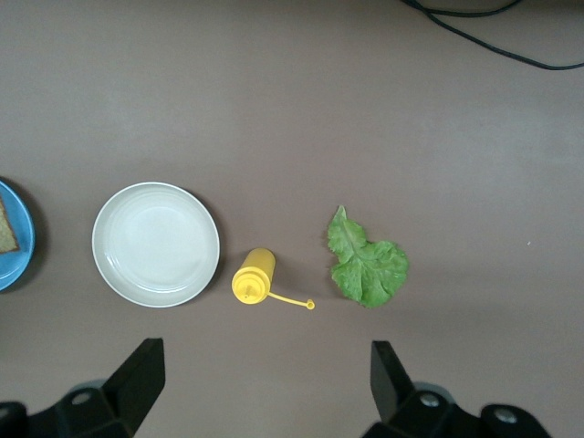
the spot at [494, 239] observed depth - 57cm
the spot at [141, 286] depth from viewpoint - 57cm
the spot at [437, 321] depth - 59cm
